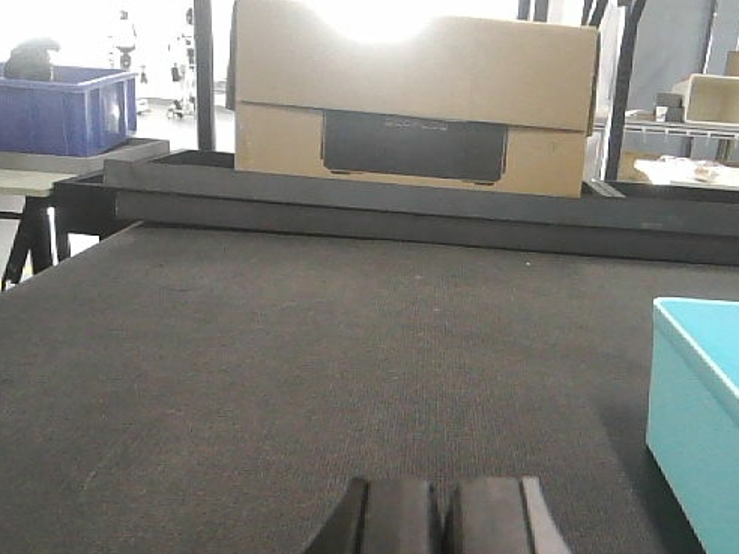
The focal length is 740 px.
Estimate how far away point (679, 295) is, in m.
0.820
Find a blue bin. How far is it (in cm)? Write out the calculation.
Location: (80, 114)
Edge pixels: (48, 153), (51, 81)
Size in pixels = √((51 − 48)² + (153 − 81)²) = 72 px
True size ≈ 12.4 cm
Distance = focal length × true size ÷ size in pixels = 740 × 12.4 ÷ 72 = 127.4 cm
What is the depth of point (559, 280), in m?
0.838
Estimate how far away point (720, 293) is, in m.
0.842
